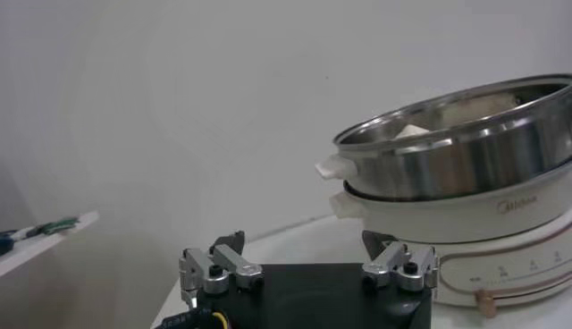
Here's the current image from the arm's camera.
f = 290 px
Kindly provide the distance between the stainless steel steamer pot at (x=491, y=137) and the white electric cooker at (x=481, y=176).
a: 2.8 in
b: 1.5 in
b
